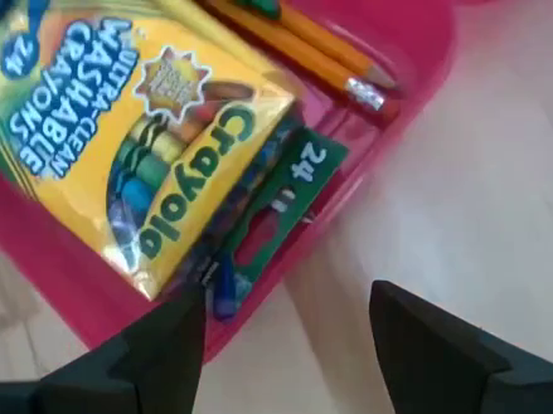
> What translation, sideways and vertical only, points the jaws at the yellow-green crayon box near (141, 139)?
Shift it 1.7 inches left and 1.4 inches up.
> From the fingertips, how far forward (along the gripper axis) is the yellow-green crayon box near (141, 139)?
1.1 inches or so.
